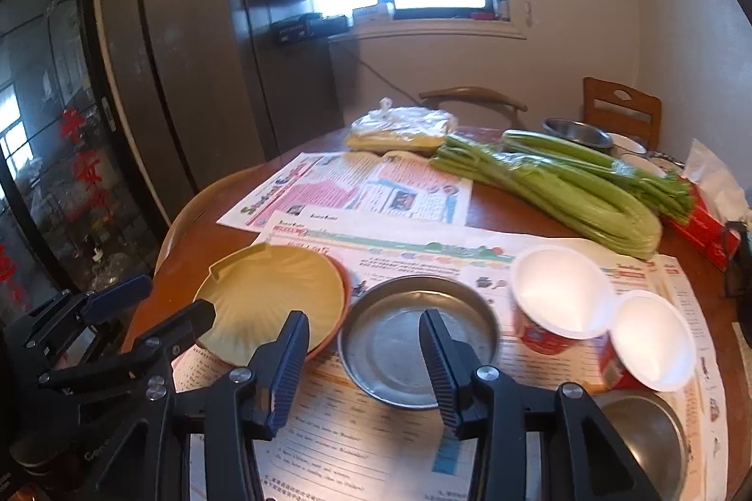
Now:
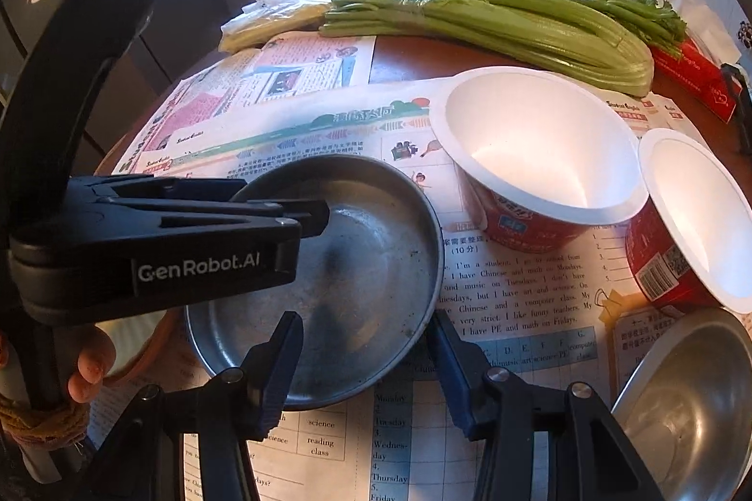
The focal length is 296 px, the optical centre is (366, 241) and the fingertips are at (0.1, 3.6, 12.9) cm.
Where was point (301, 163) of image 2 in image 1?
[424, 278]
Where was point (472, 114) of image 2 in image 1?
[529, 272]
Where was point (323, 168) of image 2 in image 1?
[439, 286]
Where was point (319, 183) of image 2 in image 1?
[433, 295]
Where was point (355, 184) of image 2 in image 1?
[456, 300]
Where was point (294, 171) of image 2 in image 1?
[420, 284]
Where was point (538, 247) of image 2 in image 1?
[546, 350]
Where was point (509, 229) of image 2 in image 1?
[533, 337]
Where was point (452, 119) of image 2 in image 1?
[518, 274]
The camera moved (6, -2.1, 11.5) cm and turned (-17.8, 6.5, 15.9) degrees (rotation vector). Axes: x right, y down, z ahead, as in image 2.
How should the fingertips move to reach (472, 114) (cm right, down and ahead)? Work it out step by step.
Match in image 1: (529, 272)
Lens distortion: too large to triangulate
Estimated depth ≈ 13.6 cm
Right of the camera ≈ 5.5 cm
Down from the camera ≈ -6.5 cm
Offset = (right, down, depth) − fingertips = (5.5, -6.5, 13.6) − (0.1, 3.6, 12.9) = (5.4, -10.1, 0.7) cm
Would the fingertips close on that exact spot? no
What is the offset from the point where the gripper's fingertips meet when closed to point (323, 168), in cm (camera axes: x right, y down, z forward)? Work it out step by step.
Match in image 1: (439, 286)
Lens distortion: small
Without the rotation = (439, 286) rotated by (17.8, -6.5, -15.9) degrees = (402, 177)
Parallax in x = 402 − 323 = 79 px
Pixels from centre = 402 − 366 = 36 px
Depth = (focal length × move right − pixels from centre × move ahead) ÷ parallax = (296 × 6 − 36 × 11.5) ÷ 79 = (1776 − 414) ÷ 79 = 1362 ÷ 79 = 17.2 cm
Right of the camera ≈ -2.6 cm
Down from the camera ≈ -4.4 cm
Offset = (right, down, depth) − fingertips = (-2.6, -4.4, 17.2) − (0.1, 3.6, 12.9) = (-2.7, -8.0, 4.3) cm
Would the fingertips close on that exact spot? no
